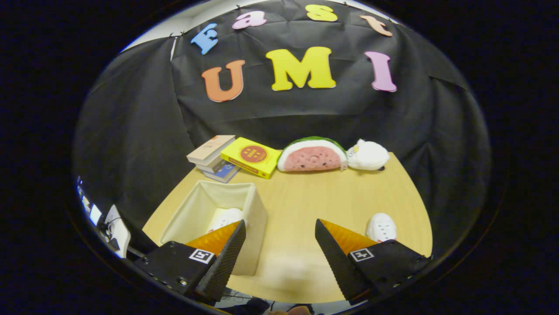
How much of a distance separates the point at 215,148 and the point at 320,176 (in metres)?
0.533

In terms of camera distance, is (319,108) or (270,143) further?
(270,143)

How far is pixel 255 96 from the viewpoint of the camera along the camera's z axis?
74.3cm

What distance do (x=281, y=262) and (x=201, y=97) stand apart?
1.130 metres

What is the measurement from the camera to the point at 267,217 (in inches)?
16.08

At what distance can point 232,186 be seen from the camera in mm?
347

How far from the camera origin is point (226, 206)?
43.0 centimetres

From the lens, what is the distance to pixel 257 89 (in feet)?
2.337

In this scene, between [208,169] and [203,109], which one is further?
[203,109]

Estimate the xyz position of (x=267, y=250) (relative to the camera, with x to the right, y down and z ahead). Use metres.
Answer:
(-0.044, 0.285, 0.308)

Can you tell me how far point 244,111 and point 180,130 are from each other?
0.558 meters

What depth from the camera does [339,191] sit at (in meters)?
0.473

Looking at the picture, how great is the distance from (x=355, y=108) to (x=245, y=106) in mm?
644

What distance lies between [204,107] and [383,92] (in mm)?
1161

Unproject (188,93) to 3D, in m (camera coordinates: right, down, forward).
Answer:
(-0.706, -0.569, 0.750)

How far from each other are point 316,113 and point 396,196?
61.7cm

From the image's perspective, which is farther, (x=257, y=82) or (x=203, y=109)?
(x=203, y=109)

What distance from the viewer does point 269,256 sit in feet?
0.955

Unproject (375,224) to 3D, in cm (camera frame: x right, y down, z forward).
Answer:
(24.0, 19.1, 27.1)

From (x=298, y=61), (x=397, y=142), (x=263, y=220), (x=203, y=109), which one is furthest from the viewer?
(x=203, y=109)

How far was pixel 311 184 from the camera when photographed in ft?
1.748

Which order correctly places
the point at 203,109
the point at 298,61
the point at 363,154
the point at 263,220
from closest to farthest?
the point at 263,220
the point at 363,154
the point at 298,61
the point at 203,109

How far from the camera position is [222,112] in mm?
830
